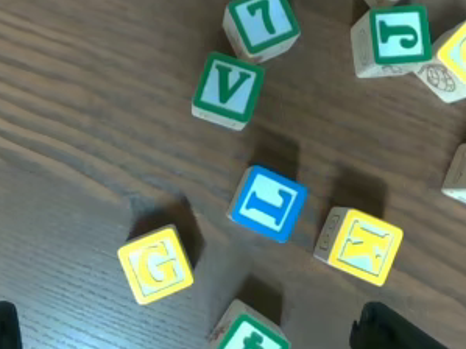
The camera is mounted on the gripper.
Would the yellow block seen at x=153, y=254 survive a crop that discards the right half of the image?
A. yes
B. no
A
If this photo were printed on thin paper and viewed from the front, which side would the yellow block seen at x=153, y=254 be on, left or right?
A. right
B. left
B
